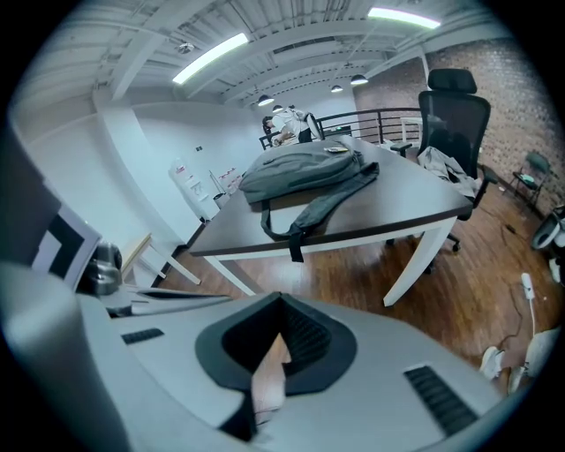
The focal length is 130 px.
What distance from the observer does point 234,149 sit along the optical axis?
3447mm

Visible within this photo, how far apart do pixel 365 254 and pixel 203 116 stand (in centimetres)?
421.4

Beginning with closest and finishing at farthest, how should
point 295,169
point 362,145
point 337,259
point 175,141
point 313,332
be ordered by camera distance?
point 313,332 → point 295,169 → point 362,145 → point 337,259 → point 175,141

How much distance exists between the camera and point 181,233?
5.991 ft

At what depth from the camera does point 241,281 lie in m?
0.56

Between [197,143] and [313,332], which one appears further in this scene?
[197,143]

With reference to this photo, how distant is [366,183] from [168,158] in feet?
9.39

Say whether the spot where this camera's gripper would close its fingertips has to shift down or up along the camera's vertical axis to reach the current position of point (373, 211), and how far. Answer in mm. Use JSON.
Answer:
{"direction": "up", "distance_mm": 90}

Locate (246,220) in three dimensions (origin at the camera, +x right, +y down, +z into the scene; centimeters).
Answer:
(-11.7, -2.4, 41.3)

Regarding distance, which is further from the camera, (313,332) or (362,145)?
(362,145)

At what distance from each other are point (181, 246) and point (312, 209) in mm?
2462

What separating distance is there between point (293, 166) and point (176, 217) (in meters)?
2.25

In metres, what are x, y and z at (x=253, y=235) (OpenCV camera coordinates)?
(-0.080, 0.021, 0.351)

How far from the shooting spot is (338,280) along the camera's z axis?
0.97 m

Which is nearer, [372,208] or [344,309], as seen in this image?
[344,309]

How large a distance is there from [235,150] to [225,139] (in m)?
0.45

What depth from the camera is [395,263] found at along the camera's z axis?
876 mm

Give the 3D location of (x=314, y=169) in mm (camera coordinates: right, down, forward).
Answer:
(87, -164, 346)

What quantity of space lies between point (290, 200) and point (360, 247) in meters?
1.04

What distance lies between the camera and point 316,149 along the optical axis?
0.42m

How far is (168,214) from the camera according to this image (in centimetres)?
165.2

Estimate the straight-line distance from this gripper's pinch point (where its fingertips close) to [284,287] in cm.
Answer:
106.3

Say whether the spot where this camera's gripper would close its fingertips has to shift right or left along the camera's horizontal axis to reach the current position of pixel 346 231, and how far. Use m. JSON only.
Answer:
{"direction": "right", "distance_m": 0.138}

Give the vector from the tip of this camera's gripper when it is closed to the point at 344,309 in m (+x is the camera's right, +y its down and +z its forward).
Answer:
(0.047, 0.000, -0.033)

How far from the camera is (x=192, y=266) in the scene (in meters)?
1.59

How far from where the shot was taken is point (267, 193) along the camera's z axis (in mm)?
415

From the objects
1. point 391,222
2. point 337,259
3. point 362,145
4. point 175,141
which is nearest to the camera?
point 391,222
